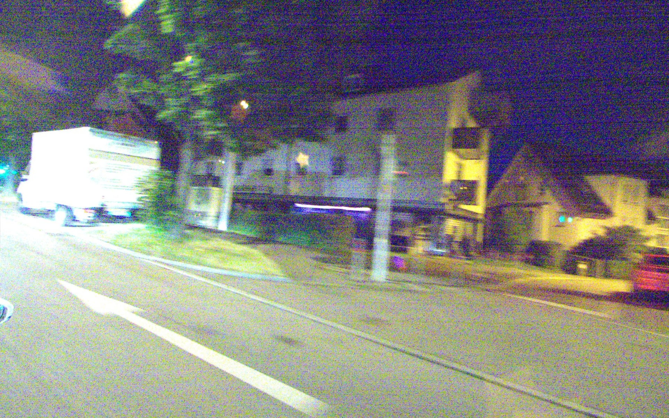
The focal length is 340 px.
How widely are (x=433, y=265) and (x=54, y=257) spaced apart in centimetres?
1148

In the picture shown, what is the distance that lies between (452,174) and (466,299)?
12.9 m

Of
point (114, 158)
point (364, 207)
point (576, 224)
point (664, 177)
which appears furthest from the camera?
point (664, 177)

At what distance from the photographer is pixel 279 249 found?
11436 mm

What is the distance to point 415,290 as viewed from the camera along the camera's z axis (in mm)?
7521

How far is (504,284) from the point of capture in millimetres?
10458

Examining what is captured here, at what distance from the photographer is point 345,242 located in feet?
44.7

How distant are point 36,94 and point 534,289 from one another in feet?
78.8

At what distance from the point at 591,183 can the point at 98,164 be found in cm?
3698

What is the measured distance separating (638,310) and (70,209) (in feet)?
54.9

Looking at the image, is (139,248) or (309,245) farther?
(309,245)

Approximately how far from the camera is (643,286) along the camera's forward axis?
435 inches

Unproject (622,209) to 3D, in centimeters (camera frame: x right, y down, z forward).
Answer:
(2470, -71, 2966)

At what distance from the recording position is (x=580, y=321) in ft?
21.4

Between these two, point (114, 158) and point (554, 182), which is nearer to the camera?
point (114, 158)

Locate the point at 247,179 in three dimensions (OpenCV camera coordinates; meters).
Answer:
(-6.82, -2.86, 26.41)

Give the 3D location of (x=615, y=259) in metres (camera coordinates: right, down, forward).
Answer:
(20.82, 2.97, 25.60)

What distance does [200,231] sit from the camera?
1341cm

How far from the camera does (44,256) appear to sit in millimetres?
6827

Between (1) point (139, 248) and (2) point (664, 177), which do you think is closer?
(1) point (139, 248)

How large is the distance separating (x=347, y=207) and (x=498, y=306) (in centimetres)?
1464

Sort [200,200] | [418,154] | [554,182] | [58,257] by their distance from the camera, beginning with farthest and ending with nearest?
[554,182], [418,154], [200,200], [58,257]

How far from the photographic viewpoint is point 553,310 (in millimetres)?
7305
